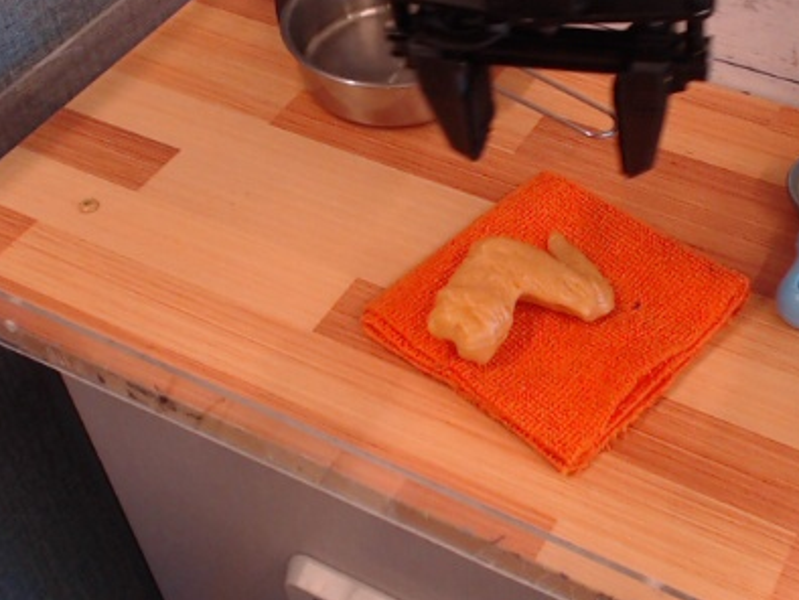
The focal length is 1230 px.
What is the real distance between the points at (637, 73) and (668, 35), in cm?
1.4
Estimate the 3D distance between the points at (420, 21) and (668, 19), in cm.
7.7
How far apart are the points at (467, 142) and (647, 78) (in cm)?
7.1
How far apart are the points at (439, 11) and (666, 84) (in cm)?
7.4
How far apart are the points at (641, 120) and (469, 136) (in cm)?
6.0
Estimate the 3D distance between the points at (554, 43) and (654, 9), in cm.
3.6
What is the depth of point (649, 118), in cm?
37.7
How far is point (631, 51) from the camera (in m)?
0.370
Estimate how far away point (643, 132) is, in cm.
38.3
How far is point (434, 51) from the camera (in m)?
0.376
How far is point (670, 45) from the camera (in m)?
0.367
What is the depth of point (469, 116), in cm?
40.2
